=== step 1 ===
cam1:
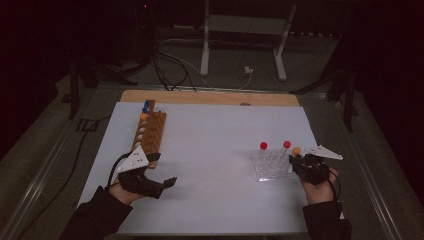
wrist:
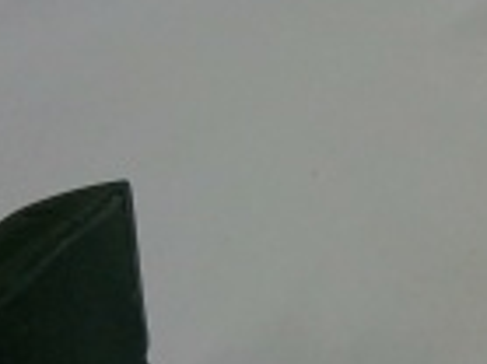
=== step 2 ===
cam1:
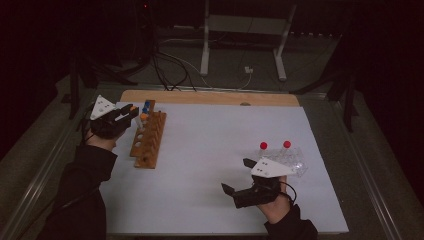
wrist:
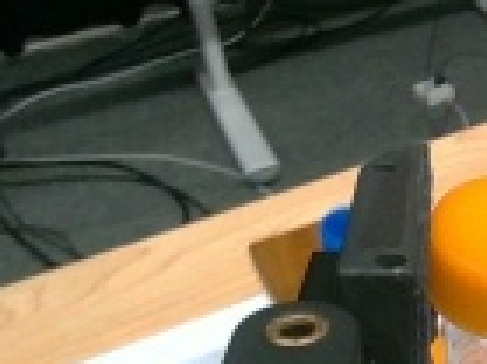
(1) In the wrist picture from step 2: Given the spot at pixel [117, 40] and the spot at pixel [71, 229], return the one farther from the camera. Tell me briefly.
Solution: the spot at pixel [117, 40]
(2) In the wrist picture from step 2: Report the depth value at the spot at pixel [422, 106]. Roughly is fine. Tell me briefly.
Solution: Maybe 1618mm.
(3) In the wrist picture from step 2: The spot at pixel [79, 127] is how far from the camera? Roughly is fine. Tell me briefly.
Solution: Depth: 1826mm.
